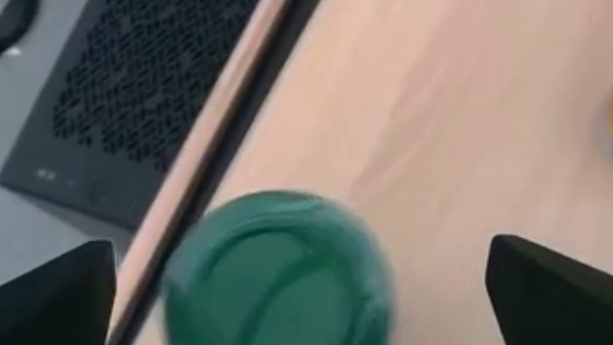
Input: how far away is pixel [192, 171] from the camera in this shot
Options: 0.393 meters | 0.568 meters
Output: 0.393 meters
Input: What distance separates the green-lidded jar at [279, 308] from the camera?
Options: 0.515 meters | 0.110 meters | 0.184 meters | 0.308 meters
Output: 0.110 meters
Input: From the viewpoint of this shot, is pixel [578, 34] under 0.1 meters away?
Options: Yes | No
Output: No
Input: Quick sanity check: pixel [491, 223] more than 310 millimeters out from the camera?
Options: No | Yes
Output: No
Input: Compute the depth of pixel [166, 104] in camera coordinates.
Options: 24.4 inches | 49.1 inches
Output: 24.4 inches
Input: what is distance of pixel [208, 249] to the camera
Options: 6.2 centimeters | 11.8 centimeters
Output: 11.8 centimeters
